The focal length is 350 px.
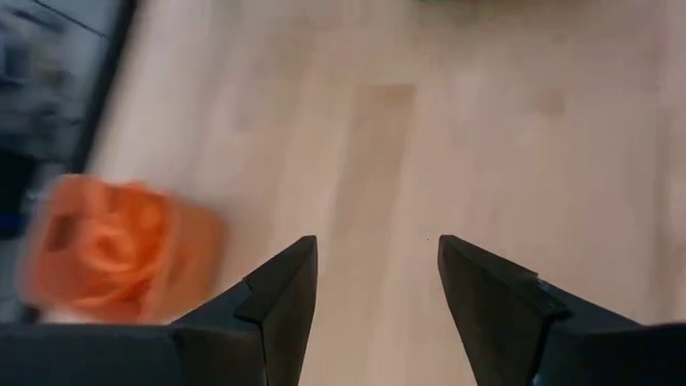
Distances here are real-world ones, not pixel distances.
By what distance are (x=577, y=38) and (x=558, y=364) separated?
0.760 feet

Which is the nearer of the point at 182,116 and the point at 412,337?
the point at 412,337

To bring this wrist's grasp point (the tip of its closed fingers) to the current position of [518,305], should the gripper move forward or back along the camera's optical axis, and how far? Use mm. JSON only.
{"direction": "back", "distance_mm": 44}

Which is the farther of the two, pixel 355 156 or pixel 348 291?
pixel 355 156

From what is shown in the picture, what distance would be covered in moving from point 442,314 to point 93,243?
10.90 inches

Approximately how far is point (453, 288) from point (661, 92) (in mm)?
195

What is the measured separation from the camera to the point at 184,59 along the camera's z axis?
0.35 meters

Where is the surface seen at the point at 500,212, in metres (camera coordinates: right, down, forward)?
(0.094, 0.010, 0.210)

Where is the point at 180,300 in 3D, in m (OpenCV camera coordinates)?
(-0.119, 0.075, 0.248)

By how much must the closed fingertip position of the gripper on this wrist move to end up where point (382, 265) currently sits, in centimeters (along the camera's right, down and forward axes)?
(1.4, 2.7, 12.1)

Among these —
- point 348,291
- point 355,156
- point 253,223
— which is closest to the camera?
point 348,291

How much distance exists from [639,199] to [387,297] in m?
0.15

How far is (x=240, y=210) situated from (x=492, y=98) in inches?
8.09

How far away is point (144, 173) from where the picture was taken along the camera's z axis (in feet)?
1.11

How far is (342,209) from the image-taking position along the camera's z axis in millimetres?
250

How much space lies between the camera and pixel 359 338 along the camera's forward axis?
0.23m

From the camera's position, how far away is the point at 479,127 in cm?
22.6

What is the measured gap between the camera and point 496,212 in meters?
0.21

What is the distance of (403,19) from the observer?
266mm

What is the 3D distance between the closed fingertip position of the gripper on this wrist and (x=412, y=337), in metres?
0.13

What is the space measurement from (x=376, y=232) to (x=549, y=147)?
0.389ft

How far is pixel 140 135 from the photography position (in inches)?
13.84

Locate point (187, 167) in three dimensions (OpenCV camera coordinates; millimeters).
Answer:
(-146, -26, 317)

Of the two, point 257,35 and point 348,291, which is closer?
point 348,291

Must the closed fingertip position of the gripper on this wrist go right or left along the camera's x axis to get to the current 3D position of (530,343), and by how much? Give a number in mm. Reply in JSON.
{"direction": "right", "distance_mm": 23}

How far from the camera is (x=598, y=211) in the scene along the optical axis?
0.19m

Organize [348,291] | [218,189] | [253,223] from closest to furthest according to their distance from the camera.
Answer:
[348,291]
[253,223]
[218,189]
